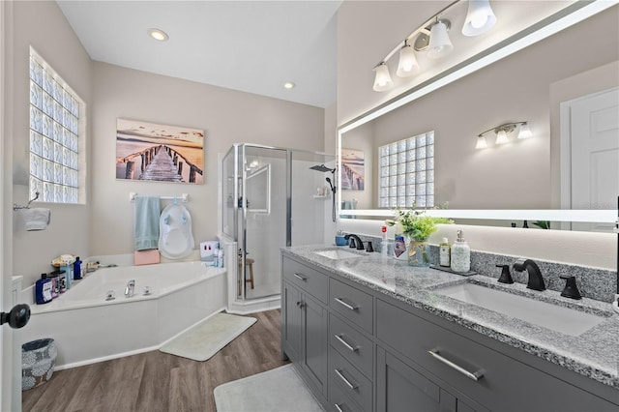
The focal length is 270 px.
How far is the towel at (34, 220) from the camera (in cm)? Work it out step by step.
Edges: (22, 217), (50, 217)
Actual span ≈ 19.8 cm
Apparent span = 50 - 22 = 28 px
Depth = focal length × actual span / apparent span = 270 × 19.8 / 28 = 190.9 cm
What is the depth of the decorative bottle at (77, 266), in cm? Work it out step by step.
Edges: (77, 256), (77, 279)
Actual span ≈ 23.3 cm
Apparent span = 279 - 256 = 23 px
Depth = focal length × actual span / apparent span = 270 × 23.3 / 23 = 273.5 cm
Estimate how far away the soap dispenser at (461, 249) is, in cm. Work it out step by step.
Edges: (460, 229), (460, 273)
Actual span ≈ 20.5 cm
Apparent span = 273 - 229 = 44 px
Depth = focal length × actual span / apparent span = 270 × 20.5 / 44 = 125.8 cm
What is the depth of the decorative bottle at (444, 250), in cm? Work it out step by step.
Edges: (444, 237), (444, 267)
Actual span ≈ 15.1 cm
Apparent span = 267 - 237 = 30 px
Depth = focal length × actual span / apparent span = 270 × 15.1 / 30 = 135.9 cm
